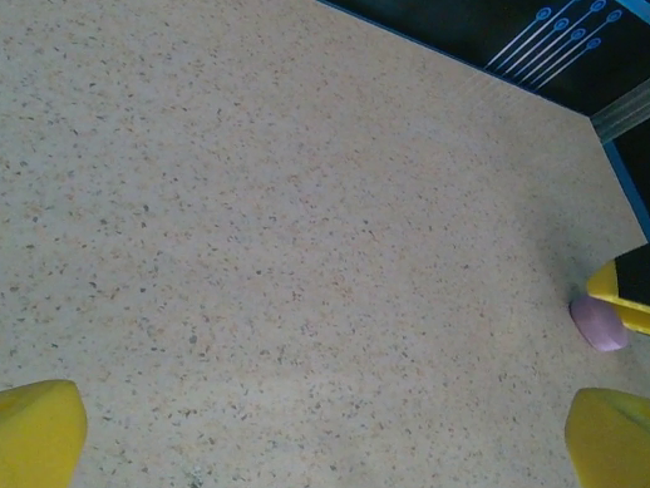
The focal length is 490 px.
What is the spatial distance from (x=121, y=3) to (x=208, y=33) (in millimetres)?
67

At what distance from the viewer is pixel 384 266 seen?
37.7cm

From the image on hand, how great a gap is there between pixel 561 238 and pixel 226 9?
0.42 m

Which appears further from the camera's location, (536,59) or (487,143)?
(536,59)

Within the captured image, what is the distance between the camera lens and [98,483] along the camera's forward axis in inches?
8.68

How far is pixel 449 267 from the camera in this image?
0.42m

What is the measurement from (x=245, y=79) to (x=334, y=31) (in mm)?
144

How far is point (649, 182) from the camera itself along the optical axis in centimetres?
74.4

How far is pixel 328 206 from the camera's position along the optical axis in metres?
0.37

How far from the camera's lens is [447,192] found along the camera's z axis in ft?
1.52

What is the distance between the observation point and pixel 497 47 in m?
0.63

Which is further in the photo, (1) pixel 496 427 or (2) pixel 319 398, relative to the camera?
(1) pixel 496 427

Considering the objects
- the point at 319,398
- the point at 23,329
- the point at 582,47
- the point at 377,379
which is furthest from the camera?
the point at 582,47

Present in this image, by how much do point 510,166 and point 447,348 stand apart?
0.888 ft

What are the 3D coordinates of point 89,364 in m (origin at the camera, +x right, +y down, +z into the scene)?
(-0.116, 0.059, 0.239)

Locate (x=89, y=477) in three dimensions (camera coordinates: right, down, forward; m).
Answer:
(-0.107, 0.106, 0.220)

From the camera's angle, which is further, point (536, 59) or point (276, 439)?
point (536, 59)

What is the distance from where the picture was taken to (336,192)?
38.4 cm

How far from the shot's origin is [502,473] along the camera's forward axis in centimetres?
35.2

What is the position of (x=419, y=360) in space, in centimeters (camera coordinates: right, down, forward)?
(6.8, 8.4, 35.5)

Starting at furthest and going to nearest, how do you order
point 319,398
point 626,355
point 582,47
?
1. point 582,47
2. point 626,355
3. point 319,398

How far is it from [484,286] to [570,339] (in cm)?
11.3

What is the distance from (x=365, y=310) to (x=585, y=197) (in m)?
0.42
